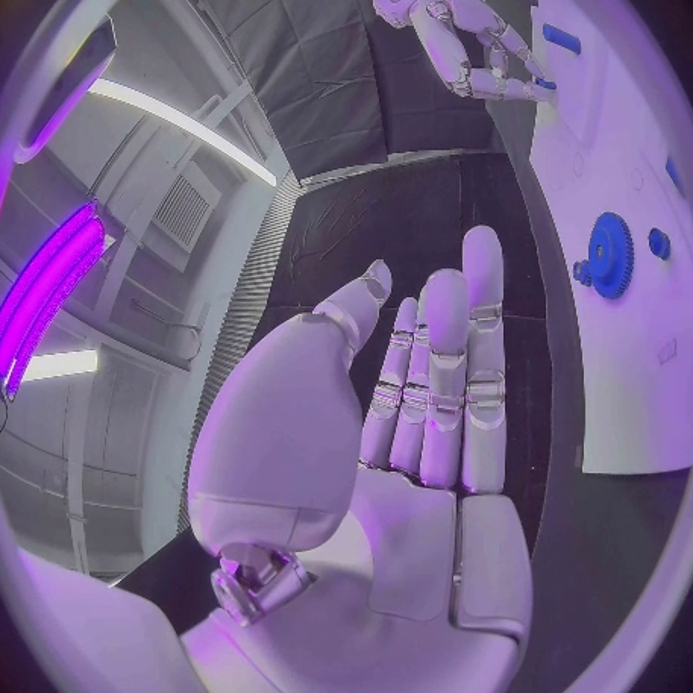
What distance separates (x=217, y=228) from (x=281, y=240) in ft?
3.31

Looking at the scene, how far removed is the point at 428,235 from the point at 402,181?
0.39 meters

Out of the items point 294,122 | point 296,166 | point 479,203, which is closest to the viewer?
point 479,203

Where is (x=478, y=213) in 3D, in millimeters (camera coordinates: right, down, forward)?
(587, -479, 730)

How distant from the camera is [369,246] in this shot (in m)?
0.92

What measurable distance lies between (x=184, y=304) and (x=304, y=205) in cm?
134.4

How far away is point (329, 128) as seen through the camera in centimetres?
95.1

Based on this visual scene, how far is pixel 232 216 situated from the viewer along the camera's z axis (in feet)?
5.63

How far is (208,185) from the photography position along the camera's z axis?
1.47m

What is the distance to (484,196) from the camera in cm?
73.6

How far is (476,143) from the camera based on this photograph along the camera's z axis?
0.80m

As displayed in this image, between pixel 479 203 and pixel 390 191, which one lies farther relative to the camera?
pixel 390 191

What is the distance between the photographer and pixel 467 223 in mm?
733

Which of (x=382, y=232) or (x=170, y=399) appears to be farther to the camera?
(x=170, y=399)

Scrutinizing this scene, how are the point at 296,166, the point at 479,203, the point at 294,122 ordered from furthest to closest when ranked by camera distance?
1. the point at 296,166
2. the point at 294,122
3. the point at 479,203

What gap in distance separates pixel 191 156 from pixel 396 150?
174.0 cm

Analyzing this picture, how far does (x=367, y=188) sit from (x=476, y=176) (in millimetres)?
609

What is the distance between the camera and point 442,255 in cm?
75.1

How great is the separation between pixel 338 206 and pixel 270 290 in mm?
571

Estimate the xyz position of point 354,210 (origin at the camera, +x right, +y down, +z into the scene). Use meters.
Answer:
(0.041, -0.612, 1.051)

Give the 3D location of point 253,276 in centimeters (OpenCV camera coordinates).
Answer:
(-63.9, -38.7, 130.2)

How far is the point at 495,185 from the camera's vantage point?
28.60 inches

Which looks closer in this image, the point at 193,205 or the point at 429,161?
the point at 429,161
